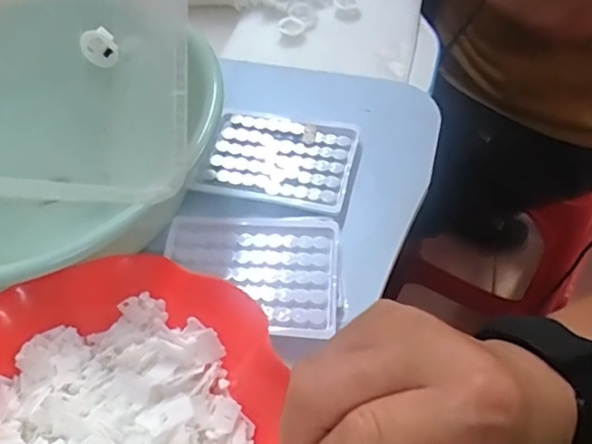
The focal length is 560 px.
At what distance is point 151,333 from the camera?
14.13 inches

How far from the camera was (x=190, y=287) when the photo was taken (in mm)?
349

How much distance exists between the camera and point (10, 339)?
34.6 cm

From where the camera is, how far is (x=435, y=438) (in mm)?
172

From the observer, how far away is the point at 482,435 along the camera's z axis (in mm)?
173

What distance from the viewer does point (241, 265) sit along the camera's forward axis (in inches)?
16.23

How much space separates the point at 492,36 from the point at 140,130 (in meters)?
0.426

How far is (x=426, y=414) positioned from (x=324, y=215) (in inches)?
10.72

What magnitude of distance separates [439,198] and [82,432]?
611 mm

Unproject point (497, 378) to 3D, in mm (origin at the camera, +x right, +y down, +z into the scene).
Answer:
(63, 49, 179)

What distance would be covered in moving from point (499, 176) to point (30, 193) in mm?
624

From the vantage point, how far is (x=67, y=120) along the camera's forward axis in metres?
0.465

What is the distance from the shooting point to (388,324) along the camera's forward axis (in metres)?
0.209

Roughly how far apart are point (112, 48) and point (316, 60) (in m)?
0.281

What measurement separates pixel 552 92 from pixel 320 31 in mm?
278

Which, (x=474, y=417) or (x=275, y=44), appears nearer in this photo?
(x=474, y=417)

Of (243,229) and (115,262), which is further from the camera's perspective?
(243,229)

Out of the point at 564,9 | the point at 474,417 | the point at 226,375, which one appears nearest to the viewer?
the point at 474,417

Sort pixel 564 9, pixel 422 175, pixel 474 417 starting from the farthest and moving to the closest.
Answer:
1. pixel 564 9
2. pixel 422 175
3. pixel 474 417

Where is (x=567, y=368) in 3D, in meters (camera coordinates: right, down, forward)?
(0.109, 0.059, 0.231)

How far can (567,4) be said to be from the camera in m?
0.586

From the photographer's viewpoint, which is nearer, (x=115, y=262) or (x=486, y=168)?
(x=115, y=262)

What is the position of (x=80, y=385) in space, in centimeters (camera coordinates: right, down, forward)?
(-13.3, 10.1, 33.9)
